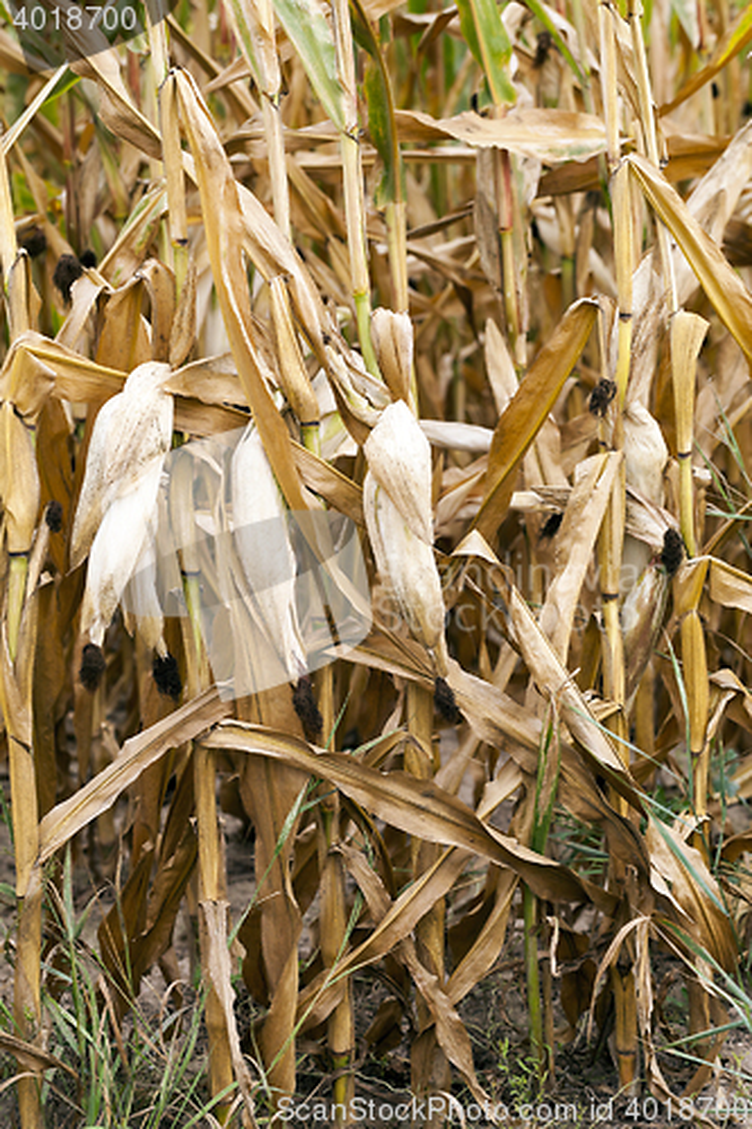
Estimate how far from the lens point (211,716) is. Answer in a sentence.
That's 1.33m.
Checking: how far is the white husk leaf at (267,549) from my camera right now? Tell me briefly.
1.26m, roughly.
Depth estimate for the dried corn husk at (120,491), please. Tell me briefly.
Roughly 1.25m.
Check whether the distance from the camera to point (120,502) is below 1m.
No
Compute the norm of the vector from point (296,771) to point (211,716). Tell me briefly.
0.10m
